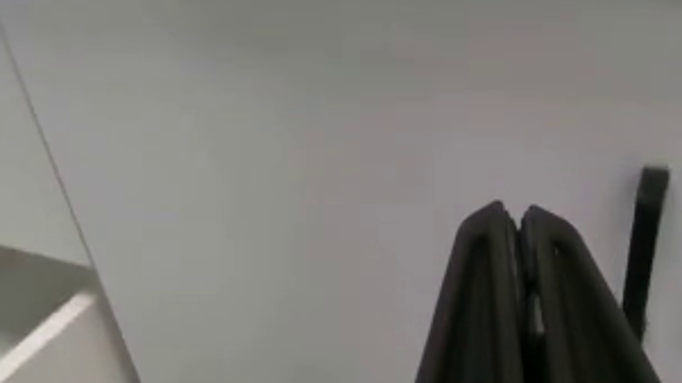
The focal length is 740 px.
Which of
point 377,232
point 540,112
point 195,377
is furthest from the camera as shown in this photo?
point 195,377

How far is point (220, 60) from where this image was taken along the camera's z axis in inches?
14.38

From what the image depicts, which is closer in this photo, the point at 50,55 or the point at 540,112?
the point at 540,112

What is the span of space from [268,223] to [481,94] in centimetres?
15.2

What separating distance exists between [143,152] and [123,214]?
57mm

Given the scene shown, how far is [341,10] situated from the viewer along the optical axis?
318 mm

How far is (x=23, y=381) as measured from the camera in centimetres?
50.7

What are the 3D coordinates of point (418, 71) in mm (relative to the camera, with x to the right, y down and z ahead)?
(33, -49, 315)

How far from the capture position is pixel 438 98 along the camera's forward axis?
0.32 metres

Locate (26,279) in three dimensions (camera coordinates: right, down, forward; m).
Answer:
(-0.305, 0.091, 0.795)

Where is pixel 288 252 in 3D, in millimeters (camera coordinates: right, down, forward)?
(-26, 35, 415)

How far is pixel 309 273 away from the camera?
415 millimetres

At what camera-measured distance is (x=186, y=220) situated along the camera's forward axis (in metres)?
0.44

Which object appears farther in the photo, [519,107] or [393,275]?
[393,275]

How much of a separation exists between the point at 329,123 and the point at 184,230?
137 mm

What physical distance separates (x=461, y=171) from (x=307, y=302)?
14.3 centimetres

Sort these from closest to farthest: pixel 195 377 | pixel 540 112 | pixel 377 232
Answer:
pixel 540 112, pixel 377 232, pixel 195 377

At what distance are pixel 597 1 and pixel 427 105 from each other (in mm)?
87

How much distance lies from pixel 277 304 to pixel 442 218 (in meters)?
0.14

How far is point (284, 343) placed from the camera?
0.46 m

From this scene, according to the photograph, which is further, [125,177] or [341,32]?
[125,177]

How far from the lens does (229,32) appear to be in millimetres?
354

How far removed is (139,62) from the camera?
39.3 centimetres
